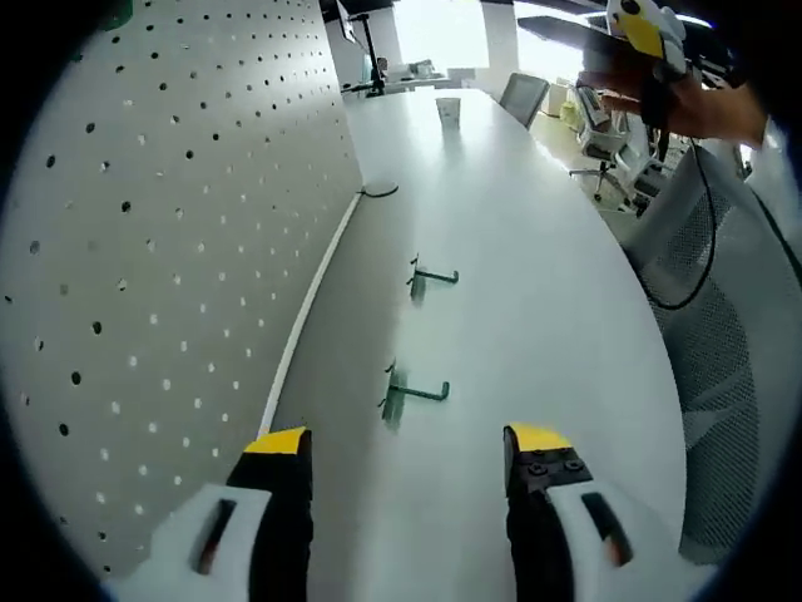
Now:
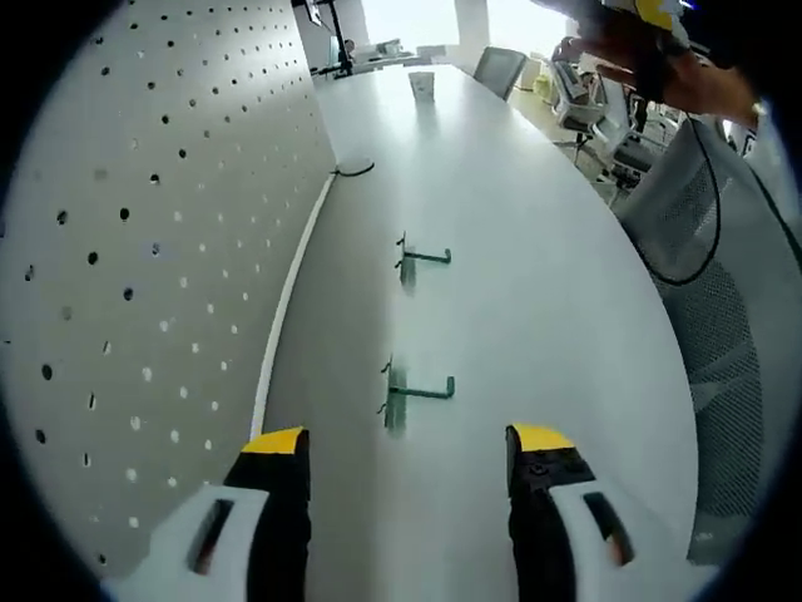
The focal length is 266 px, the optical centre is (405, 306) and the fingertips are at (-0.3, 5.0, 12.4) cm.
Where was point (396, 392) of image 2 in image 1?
[396, 390]
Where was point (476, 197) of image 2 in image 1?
[490, 223]
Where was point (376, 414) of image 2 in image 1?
[376, 407]
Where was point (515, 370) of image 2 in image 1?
[509, 381]
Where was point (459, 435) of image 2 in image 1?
[450, 434]
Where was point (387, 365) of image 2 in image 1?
[391, 367]
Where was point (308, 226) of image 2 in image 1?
[332, 244]
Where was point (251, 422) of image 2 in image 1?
[259, 425]
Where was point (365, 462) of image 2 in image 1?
[362, 450]
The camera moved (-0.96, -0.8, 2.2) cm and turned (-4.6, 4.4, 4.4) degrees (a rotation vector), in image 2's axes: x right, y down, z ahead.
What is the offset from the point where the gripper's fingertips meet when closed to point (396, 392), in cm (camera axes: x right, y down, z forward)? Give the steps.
In image 1: (396, 390)
Lens distortion: small
Without the rotation = (396, 390) rotated by (4.6, -4.4, -4.4) degrees = (381, 369)
Shift in y = 369 - 392 = -23 px
Pixels from centre = 369 - 306 = 63 px
Depth = (focal length * move down - pixels from centre * move ahead) / shift = (266 * (-0.8) - 63 * 2.2) / (-23) = (-212.8 - 138.6) / (-23) = -351.4 / (-23) = 15.3 cm
Right of the camera ≈ -0.5 cm
Down from the camera ≈ 5.1 cm
From the fingertips = (right, down, depth) - fingertips = (-0.5, 5.1, 15.3) - (-0.3, 5.0, 12.4) = (-0.2, 0.1, 2.9) cm
Between the fingers? no
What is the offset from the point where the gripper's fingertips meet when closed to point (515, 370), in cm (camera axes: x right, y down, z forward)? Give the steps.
In image 1: (509, 381)
Lens distortion: small
Without the rotation = (509, 381) rotated by (4.6, -4.4, -4.4) degrees = (489, 350)
Shift in x = 489 - 515 = -26 px
Pixels from centre = 489 - 405 = 84 px
Depth = (focal length * move right - pixels from centre * move ahead) / shift = (266 * (-0.96) - 84 * 2.2) / (-26) = (-255.36 - 184.8) / (-26) = -440.16 / (-26) = 16.9 cm
Right of the camera ≈ 7.6 cm
Down from the camera ≈ 4.4 cm
From the fingertips = (right, down, depth) - fingertips = (7.6, 4.4, 16.9) - (-0.3, 5.0, 12.4) = (7.9, -0.6, 4.5) cm
Between the fingers? no
